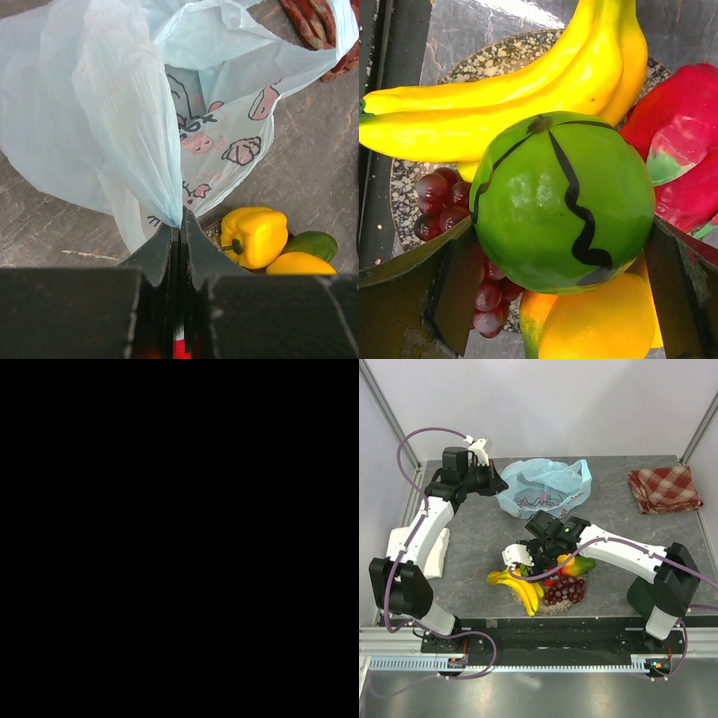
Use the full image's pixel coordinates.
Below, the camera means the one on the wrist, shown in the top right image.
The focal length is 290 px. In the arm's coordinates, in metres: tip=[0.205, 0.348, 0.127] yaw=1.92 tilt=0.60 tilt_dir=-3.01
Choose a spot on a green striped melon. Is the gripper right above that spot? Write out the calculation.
Green striped melon: pixel (555, 187)
Going straight down, the gripper lands at: (564, 221)
Offset right in the picture ~ -0.008 m
Offset up in the picture ~ 0.030 m
Picture right, in the arm's axes = (cos(yaw), sin(yaw)) = (cos(1.92), sin(1.92)) = (-0.342, 0.940)
Picture up, in the arm's axes = (-sin(yaw), cos(yaw)) = (-0.940, -0.342)
Move = offset right * picture right + offset up * picture up = -0.008 * (-0.342, 0.940) + 0.030 * (-0.940, -0.342) = (-0.025, -0.018) m
Target = tip + move = (0.205, 0.348) + (-0.025, -0.018) = (0.180, 0.330) m
Length of the move = sqrt((-0.025)**2 + (-0.018)**2) = 0.031 m
Lined up (within 0.02 m)? 0.031 >= 0.02, so no
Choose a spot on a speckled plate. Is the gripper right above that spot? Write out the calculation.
Speckled plate: pixel (454, 66)
Going straight down, the gripper lands at: (564, 221)
Offset right in the picture ~ -0.070 m
Offset up in the picture ~ 0.084 m
Picture right, in the arm's axes = (cos(yaw), sin(yaw)) = (cos(1.92), sin(1.92)) = (-0.342, 0.940)
Picture up, in the arm's axes = (-sin(yaw), cos(yaw)) = (-0.940, -0.342)
Move = offset right * picture right + offset up * picture up = -0.070 * (-0.342, 0.940) + 0.084 * (-0.940, -0.342) = (-0.055, -0.095) m
Target = tip + move = (0.205, 0.348) + (-0.055, -0.095) = (0.150, 0.253) m
Length of the move = sqrt((-0.055)**2 + (-0.095)**2) = 0.110 m
Lined up (within 0.02 m)? 0.110 >= 0.02, so no
